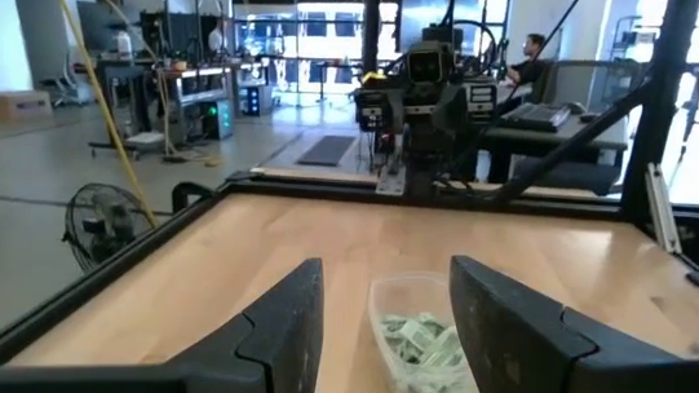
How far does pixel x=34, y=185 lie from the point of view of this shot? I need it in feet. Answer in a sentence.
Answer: The distance from the camera to pixel x=34, y=185 comes out to 11.3 ft.
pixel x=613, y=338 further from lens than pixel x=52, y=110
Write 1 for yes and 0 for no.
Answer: 0
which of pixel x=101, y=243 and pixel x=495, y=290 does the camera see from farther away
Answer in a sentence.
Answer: Of the two, pixel x=101, y=243 and pixel x=495, y=290, the farther is pixel x=101, y=243.
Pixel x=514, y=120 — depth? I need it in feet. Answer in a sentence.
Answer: From where the picture was taken, pixel x=514, y=120 is about 3.9 ft away.
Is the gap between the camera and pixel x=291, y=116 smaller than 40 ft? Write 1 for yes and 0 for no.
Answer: 1
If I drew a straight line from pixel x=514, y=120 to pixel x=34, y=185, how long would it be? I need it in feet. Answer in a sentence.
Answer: The 3D distance between pixel x=514, y=120 and pixel x=34, y=185 comes to 12.6 ft.
